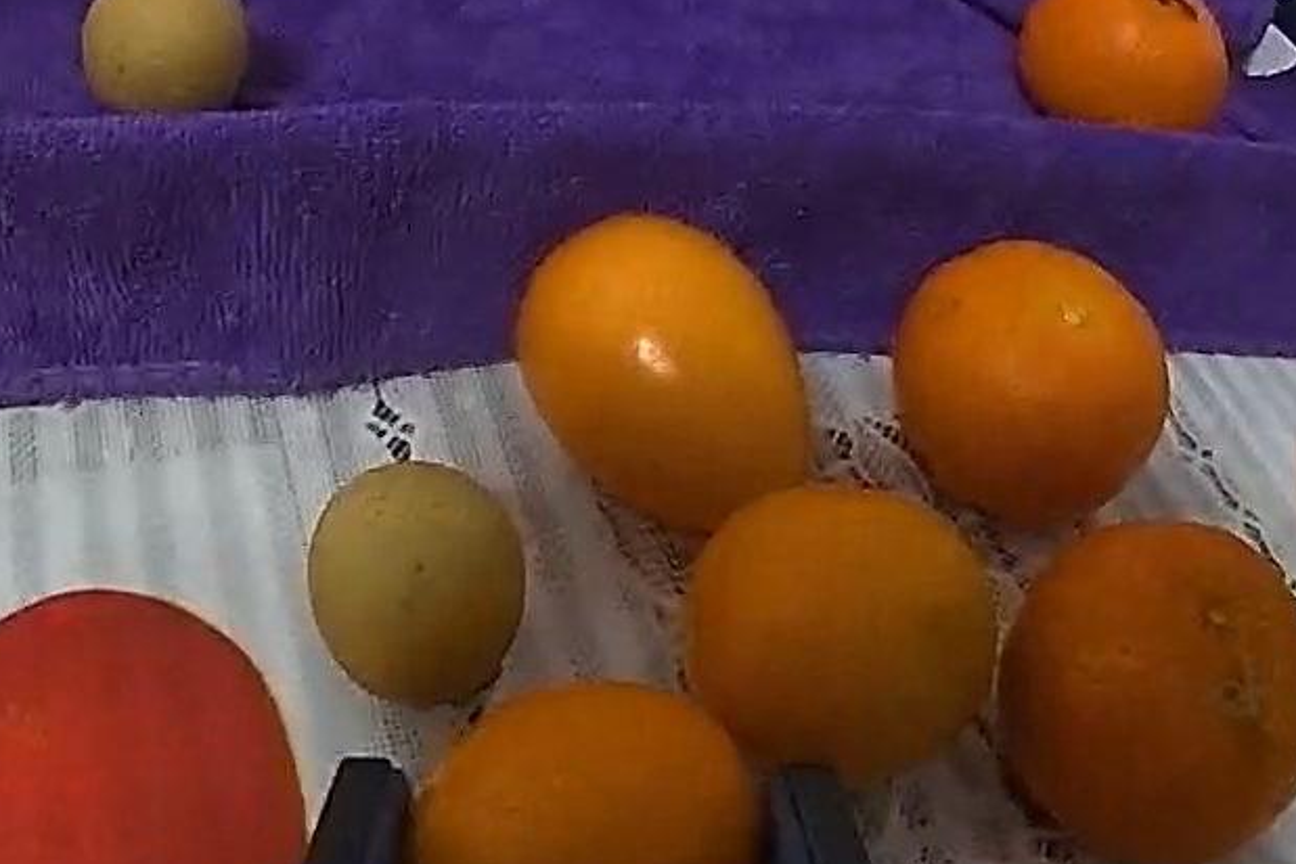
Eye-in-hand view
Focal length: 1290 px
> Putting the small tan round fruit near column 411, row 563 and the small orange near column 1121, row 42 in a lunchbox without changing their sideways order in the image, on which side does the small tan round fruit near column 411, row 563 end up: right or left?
left
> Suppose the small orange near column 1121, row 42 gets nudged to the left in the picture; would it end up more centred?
yes
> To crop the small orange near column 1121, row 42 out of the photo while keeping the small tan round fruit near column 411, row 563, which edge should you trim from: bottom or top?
top
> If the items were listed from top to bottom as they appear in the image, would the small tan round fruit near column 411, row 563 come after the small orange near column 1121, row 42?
yes
